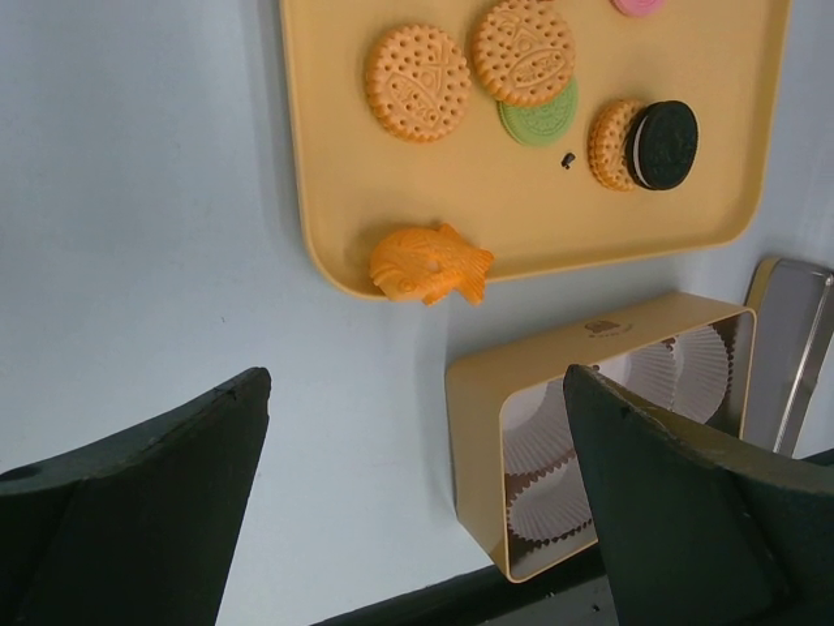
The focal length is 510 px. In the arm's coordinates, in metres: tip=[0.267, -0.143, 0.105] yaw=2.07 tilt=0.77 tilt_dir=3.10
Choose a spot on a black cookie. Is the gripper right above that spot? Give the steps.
Black cookie: pixel (661, 146)
Going straight down, the gripper lands at: (323, 311)
Offset right in the picture ≈ 0.179 m
Offset up in the picture ≈ 0.076 m
Picture right, in the arm's axes = (cos(yaw), sin(yaw)) = (cos(2.07), sin(2.07)) = (-0.479, 0.878)
Picture up, in the arm's axes = (-sin(yaw), cos(yaw)) = (-0.878, -0.479)
Move = offset right · picture right + offset up · picture up = 0.179 · (-0.479, 0.878) + 0.076 · (-0.878, -0.479) = (-0.152, 0.121) m
Goal = tip + move = (0.267, -0.143) + (-0.152, 0.121) = (0.115, -0.022) m
Length of the move = √((-0.152)² + 0.121²) = 0.194 m
Lined up (within 0.02 m)? 0.194 ≥ 0.02, so no
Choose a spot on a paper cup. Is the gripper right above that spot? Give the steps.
Paper cup: pixel (534, 414)
Going straight down, the gripper lands at: (323, 311)
Offset right in the picture ≈ 0.121 m
Offset up in the picture ≈ -0.074 m
Picture right, in the arm's axes = (cos(yaw), sin(yaw)) = (cos(2.07), sin(2.07)) = (-0.479, 0.878)
Picture up, in the arm's axes = (-sin(yaw), cos(yaw)) = (-0.878, -0.479)
Move = offset right · picture right + offset up · picture up = 0.121 · (-0.479, 0.878) + (-0.074) · (-0.878, -0.479) = (0.007, 0.142) m
Goal = tip + move = (0.267, -0.143) + (0.007, 0.142) = (0.274, -0.001) m
Length of the move = √(0.007² + 0.142²) = 0.142 m
Lined up (within 0.02 m)? 0.142 ≥ 0.02, so no
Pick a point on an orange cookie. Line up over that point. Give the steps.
Orange cookie: pixel (418, 84)
Going straight down, the gripper lands at: (323, 311)
Offset right in the picture ≈ 0.041 m
Offset up in the picture ≈ 0.097 m
Picture right, in the arm's axes = (cos(yaw), sin(yaw)) = (cos(2.07), sin(2.07)) = (-0.479, 0.878)
Picture up, in the arm's axes = (-sin(yaw), cos(yaw)) = (-0.878, -0.479)
Move = offset right · picture right + offset up · picture up = 0.041 · (-0.479, 0.878) + 0.097 · (-0.878, -0.479) = (-0.105, -0.010) m
Goal = tip + move = (0.267, -0.143) + (-0.105, -0.010) = (0.162, -0.153) m
Length of the move = √((-0.105)² + (-0.010)²) = 0.105 m
Already lined up (within 0.02 m)? 0.105 ≥ 0.02, so no
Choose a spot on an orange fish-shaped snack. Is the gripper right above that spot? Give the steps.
Orange fish-shaped snack: pixel (418, 264)
Going straight down, the gripper lands at: (323, 311)
Offset right in the picture ≈ 0.036 m
Offset up in the picture ≈ 0.022 m
Picture right, in the arm's axes = (cos(yaw), sin(yaw)) = (cos(2.07), sin(2.07)) = (-0.479, 0.878)
Picture up, in the arm's axes = (-sin(yaw), cos(yaw)) = (-0.878, -0.479)
Move = offset right · picture right + offset up · picture up = 0.036 · (-0.479, 0.878) + 0.022 · (-0.878, -0.479) = (-0.037, 0.021) m
Goal = tip + move = (0.267, -0.143) + (-0.037, 0.021) = (0.230, -0.122) m
Length of the move = √((-0.037)² + 0.021²) = 0.043 m
Lined up (within 0.02 m)? 0.043 ≥ 0.02, so no
